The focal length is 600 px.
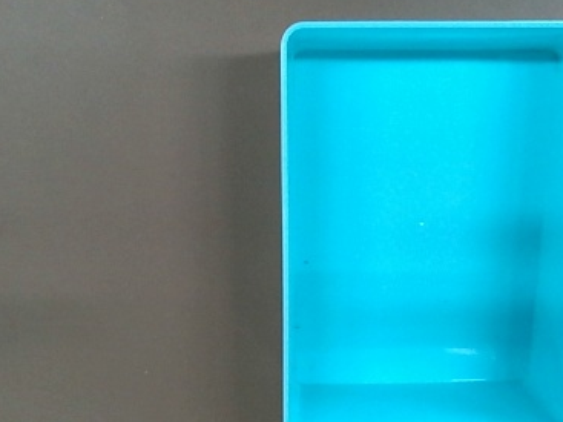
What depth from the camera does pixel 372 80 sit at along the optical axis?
488mm

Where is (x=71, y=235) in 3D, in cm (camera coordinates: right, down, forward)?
(-18.1, 2.1, 51.0)

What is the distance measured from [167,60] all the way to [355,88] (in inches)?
6.05

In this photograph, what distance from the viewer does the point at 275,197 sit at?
505 mm

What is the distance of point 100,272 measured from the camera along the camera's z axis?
0.52 meters

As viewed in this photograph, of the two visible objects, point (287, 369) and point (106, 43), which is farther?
point (106, 43)

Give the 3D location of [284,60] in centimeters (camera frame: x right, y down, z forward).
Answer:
(0.2, -9.7, 38.8)

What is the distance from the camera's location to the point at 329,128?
495 millimetres

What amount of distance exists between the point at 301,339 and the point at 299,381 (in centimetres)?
4.1

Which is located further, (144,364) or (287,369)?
(144,364)

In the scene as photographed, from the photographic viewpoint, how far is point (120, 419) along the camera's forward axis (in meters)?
0.54

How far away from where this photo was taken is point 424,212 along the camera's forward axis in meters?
0.51

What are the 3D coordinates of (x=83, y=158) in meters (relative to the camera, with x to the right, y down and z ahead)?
(-0.166, -0.043, 0.498)

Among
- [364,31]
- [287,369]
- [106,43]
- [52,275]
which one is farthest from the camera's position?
[52,275]

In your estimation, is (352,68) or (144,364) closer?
(352,68)

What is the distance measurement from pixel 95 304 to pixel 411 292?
279mm

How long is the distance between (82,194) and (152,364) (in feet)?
0.54

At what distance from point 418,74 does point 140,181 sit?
0.25 m

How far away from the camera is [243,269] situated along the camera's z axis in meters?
0.52

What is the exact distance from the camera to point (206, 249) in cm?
51.3

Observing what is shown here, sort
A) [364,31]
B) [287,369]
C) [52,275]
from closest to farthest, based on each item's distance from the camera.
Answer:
1. [364,31]
2. [287,369]
3. [52,275]

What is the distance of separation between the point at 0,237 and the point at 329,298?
28.9 centimetres

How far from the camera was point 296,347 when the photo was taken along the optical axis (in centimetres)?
53.1
